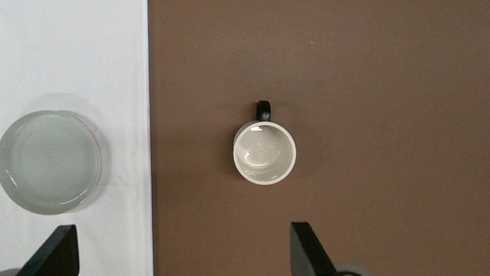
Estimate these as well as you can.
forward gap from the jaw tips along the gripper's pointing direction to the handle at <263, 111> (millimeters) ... 426
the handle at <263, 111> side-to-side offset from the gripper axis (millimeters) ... right 104
